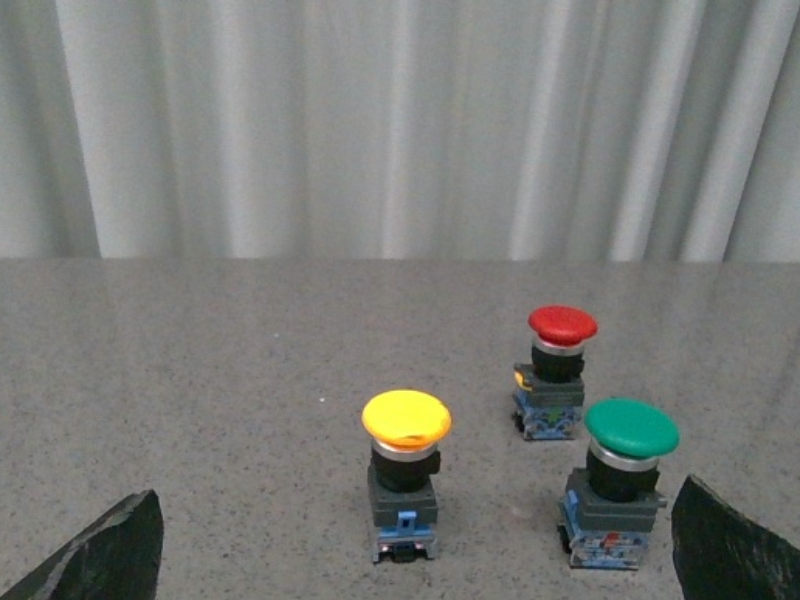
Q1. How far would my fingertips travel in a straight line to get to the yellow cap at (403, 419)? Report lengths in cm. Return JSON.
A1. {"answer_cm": 17}

